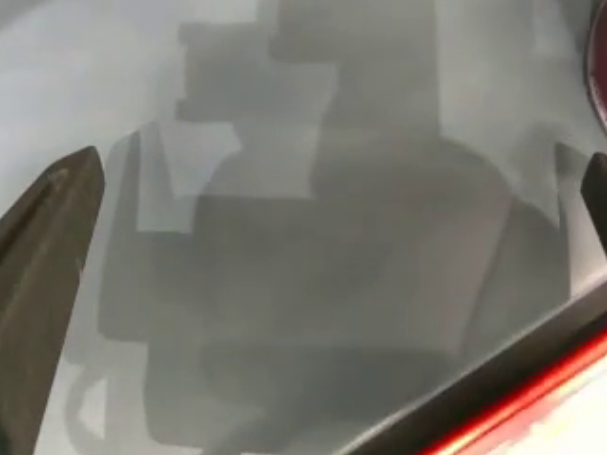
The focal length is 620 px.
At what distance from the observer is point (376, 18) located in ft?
0.480

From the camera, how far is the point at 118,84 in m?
0.152

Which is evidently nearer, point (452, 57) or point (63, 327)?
point (63, 327)

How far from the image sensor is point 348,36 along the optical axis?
0.480ft

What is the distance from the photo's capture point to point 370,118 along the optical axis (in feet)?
0.469

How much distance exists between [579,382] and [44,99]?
14.2 cm

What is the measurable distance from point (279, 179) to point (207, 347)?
4.2 centimetres

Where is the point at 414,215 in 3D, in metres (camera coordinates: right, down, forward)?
(0.025, -0.003, 0.139)

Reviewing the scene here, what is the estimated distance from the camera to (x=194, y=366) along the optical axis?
0.457 feet

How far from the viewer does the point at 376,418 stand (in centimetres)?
13.3

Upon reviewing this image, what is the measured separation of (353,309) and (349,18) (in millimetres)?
69

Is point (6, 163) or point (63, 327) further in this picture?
point (6, 163)

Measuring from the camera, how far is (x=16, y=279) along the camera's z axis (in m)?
0.090

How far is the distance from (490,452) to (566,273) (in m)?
0.042

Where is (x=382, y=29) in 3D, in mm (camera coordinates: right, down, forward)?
(19, -47, 146)

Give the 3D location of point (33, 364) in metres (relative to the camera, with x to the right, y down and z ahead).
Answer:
(-0.041, 0.021, 0.095)

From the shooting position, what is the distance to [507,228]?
0.135 m

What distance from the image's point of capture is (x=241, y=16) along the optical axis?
0.494 feet

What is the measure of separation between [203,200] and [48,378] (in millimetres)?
57

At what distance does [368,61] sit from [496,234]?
4.9 centimetres
